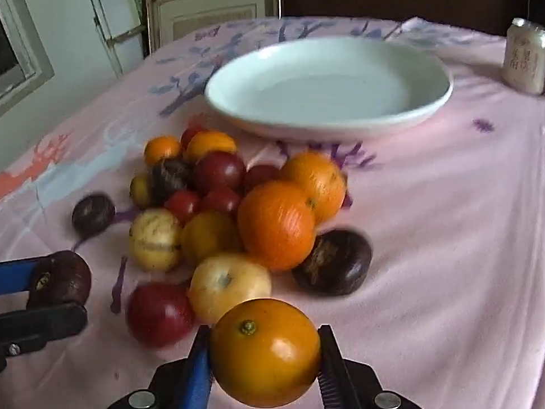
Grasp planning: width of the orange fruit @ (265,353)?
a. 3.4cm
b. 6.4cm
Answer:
a.
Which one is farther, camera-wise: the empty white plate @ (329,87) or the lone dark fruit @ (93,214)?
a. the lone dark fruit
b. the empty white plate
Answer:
b.
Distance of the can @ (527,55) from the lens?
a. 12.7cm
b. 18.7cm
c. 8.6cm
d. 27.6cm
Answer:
d.
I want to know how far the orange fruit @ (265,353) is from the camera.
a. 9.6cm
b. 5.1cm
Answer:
a.
